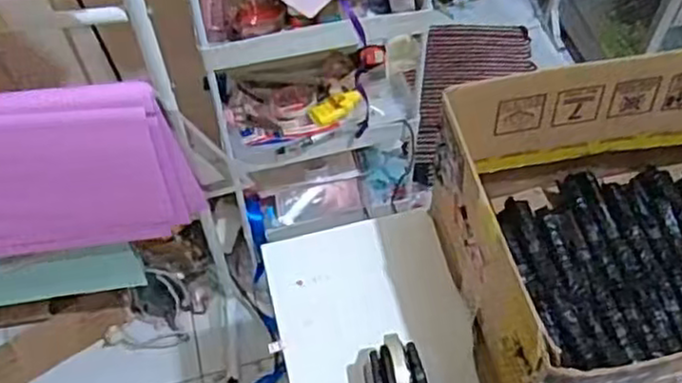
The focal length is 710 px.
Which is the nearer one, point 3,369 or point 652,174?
point 652,174

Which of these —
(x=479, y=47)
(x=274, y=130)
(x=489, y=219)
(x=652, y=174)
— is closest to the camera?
(x=489, y=219)

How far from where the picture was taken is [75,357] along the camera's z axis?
62.27 inches

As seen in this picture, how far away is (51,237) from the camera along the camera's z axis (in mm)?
1350

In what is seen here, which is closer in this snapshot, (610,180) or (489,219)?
(489,219)

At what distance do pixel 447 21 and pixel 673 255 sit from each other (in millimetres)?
1313

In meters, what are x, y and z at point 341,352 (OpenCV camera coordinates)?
(0.003, 0.188, 0.845)

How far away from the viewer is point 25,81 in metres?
1.239

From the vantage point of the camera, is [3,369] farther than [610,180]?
Yes

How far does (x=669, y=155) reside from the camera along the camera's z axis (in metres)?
0.932

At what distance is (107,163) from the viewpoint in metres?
1.323

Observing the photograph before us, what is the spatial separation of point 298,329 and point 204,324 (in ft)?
2.579

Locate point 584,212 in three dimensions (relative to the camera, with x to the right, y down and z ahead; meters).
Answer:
(0.307, 0.026, 0.878)

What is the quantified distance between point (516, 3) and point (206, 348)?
51.58 inches

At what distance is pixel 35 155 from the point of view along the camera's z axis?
49.61 inches

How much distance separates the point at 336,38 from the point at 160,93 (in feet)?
0.859

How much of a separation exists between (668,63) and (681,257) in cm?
23.7

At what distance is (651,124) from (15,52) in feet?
3.287

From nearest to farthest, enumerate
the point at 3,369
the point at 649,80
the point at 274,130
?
the point at 649,80 < the point at 274,130 < the point at 3,369

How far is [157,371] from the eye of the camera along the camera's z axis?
5.104ft

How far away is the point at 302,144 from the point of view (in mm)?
1180

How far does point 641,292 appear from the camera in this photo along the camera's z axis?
0.819m

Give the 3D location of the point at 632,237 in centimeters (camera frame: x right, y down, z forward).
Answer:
(35.9, 5.6, 85.7)
